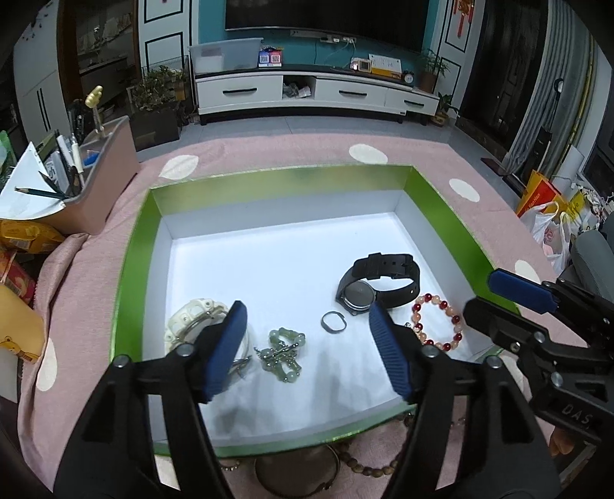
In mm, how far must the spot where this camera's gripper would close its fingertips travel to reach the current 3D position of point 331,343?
69

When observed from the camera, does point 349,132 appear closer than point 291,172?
No

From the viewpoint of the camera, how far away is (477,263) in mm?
165

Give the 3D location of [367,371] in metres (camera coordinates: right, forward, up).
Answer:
(0.048, 0.163, -0.102)

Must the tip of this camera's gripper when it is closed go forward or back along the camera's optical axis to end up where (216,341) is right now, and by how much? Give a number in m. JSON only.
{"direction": "back", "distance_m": 0.049}

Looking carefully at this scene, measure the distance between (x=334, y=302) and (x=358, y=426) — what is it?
0.120 m

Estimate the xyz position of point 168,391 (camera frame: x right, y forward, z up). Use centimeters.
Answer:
(-4.2, 5.1, -4.4)

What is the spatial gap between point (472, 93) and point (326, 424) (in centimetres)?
311.4

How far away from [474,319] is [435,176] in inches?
13.68

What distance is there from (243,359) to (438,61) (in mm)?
2631

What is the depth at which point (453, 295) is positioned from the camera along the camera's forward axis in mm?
198

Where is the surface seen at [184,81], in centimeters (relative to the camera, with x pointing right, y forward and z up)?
(-88.9, 123.8, 116.8)

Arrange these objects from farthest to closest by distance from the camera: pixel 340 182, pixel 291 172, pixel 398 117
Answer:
pixel 398 117 → pixel 340 182 → pixel 291 172

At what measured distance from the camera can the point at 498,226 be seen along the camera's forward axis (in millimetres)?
304

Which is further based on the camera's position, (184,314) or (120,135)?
(120,135)

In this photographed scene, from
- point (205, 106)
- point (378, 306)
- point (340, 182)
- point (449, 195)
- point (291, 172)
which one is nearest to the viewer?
point (378, 306)

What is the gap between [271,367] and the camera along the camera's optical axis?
0.156 m

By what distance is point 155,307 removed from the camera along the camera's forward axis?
0.159m

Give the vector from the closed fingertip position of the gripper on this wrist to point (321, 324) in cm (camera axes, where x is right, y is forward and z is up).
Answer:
(1.2, 5.7, -3.3)

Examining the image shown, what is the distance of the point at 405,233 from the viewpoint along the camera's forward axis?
0.868ft

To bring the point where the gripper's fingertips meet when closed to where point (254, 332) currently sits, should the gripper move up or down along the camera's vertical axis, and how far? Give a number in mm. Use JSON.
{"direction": "down", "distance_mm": 37}

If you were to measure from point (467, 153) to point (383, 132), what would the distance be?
2.787 feet

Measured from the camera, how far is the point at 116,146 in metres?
0.242

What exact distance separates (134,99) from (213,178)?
5.839 feet

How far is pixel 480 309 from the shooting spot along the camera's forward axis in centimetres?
9.6

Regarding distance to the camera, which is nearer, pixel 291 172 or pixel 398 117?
pixel 291 172

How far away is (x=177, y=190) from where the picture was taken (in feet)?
0.613
